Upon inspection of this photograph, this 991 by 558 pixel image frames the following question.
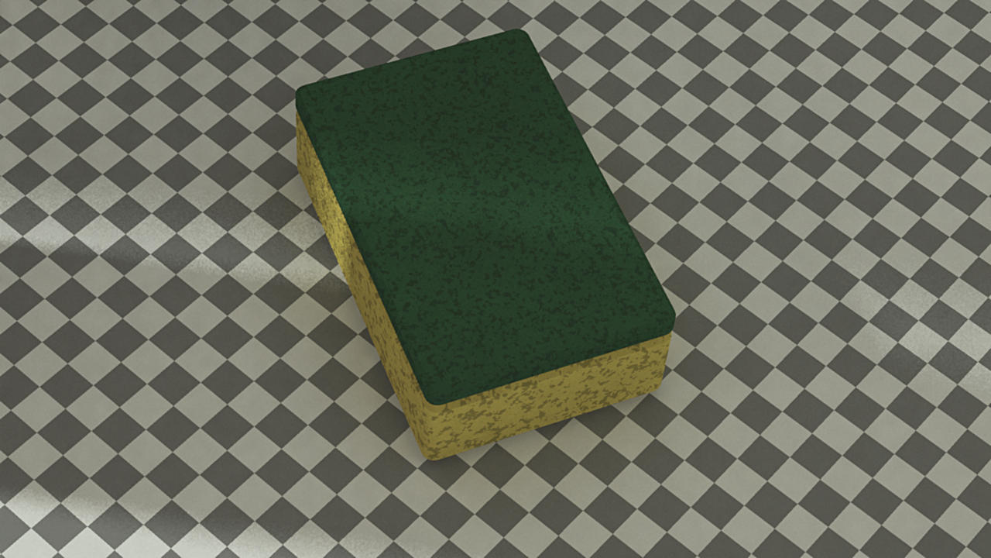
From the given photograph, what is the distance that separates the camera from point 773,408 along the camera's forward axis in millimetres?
486

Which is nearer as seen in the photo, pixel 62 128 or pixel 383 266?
pixel 383 266

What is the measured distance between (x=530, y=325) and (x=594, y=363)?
0.016 m

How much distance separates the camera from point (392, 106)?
0.491m

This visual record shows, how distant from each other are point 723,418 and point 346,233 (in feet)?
0.300

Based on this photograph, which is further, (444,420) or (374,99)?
(374,99)

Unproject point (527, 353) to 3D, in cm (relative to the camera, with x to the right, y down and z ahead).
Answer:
(0.7, 1.5, 45.6)

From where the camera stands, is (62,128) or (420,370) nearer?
(420,370)

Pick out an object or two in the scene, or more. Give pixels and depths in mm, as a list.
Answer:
- sponge (481, 242): 471 mm

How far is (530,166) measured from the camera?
0.484 metres

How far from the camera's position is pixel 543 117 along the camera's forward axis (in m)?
0.492

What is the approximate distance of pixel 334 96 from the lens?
49.2 cm

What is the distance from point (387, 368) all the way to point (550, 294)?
1.65 inches

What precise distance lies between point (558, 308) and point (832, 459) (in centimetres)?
7.0

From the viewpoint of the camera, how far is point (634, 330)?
461 mm

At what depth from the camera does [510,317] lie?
18.15 inches

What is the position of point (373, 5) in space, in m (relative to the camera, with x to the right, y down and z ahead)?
(-0.030, -0.067, 0.547)

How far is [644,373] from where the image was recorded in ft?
1.564
